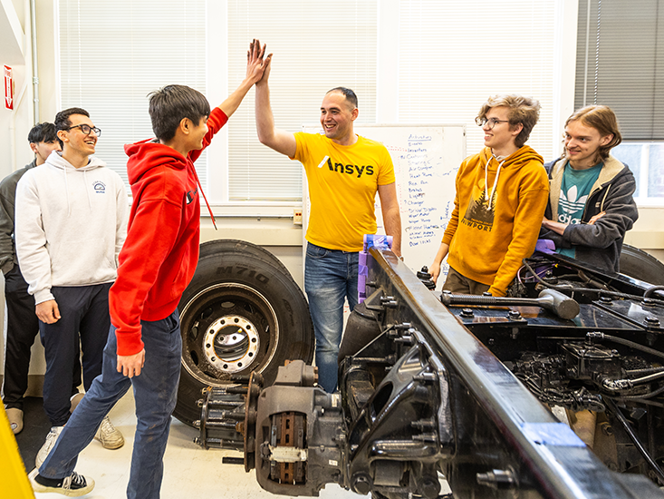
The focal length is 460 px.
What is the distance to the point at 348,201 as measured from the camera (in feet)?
8.04

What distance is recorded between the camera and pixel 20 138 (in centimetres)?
338

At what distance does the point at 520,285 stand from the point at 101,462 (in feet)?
7.12

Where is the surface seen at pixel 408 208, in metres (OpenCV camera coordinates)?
(0.55, -0.29, 3.31)

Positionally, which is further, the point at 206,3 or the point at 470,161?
the point at 206,3

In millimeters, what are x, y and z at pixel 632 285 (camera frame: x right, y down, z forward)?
(1023, 122, 1554)

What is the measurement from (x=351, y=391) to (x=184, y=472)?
1462 mm

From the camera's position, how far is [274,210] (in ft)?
11.1

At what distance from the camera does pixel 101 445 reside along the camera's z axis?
2.49 metres

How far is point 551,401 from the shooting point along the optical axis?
1176mm

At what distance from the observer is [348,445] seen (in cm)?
98

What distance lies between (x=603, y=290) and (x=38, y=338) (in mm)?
3320

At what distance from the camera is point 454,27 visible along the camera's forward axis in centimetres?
342

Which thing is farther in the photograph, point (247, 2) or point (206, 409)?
point (247, 2)

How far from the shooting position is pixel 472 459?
28.2 inches

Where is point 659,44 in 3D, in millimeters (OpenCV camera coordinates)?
(2449, -1526, 3408)

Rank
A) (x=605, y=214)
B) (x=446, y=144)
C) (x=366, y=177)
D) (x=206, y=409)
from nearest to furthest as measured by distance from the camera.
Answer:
(x=206, y=409)
(x=605, y=214)
(x=366, y=177)
(x=446, y=144)

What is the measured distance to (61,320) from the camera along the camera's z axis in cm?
230

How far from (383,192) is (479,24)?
1.80 m

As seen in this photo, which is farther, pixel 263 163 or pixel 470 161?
pixel 263 163

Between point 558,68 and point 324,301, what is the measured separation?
2538mm

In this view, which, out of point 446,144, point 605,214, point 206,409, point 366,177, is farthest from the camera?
point 446,144

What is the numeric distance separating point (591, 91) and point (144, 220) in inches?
135
